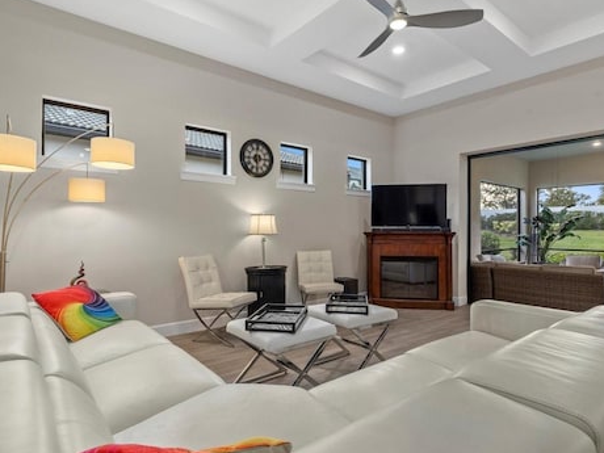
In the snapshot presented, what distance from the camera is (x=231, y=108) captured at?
180 inches

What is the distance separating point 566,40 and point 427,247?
3056mm

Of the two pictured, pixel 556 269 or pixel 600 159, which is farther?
pixel 600 159

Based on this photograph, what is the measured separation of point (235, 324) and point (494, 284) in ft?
15.2

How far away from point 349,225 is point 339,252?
51cm

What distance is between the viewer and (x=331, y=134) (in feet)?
18.7

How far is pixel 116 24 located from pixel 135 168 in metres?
1.46

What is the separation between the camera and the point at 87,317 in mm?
2393

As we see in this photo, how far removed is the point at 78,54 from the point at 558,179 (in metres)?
8.30

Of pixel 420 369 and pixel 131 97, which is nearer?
pixel 420 369

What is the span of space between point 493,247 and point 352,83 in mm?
4156

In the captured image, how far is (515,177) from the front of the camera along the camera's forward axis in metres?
7.34

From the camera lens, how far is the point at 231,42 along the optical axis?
3.95 metres

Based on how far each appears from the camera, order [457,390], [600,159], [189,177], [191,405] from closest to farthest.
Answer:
[457,390], [191,405], [189,177], [600,159]

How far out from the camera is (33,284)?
3.28m

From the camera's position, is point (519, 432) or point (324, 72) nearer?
point (519, 432)

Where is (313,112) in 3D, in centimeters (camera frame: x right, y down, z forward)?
(17, -175, 546)

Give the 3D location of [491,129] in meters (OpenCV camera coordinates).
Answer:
(2.85, -1.45, 5.31)

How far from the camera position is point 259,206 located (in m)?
4.81

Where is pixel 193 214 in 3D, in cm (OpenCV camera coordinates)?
(-129, -14, 424)

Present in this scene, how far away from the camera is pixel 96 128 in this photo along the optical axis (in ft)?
12.2

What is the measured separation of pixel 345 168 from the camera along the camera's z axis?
5.89 m

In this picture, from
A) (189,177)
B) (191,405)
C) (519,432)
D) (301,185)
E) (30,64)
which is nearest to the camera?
(519,432)
